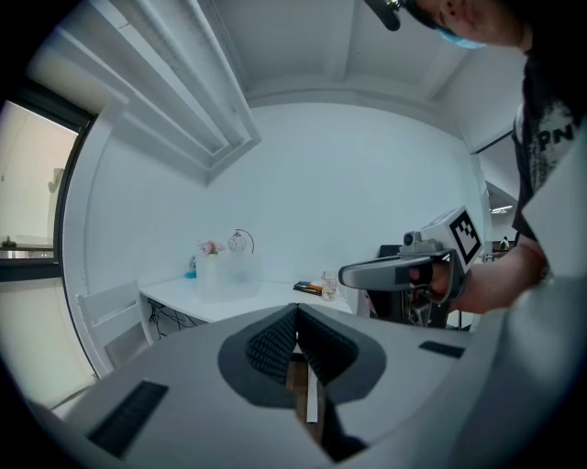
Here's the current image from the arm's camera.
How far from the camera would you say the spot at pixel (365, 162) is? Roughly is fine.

1.01 m

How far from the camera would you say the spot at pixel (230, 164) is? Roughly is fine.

1.15 m

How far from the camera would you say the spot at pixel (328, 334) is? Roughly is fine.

0.07 m

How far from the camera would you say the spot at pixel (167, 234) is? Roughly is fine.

0.79 m

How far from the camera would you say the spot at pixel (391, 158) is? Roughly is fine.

0.98 m

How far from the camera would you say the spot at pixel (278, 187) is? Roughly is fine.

1.08 m

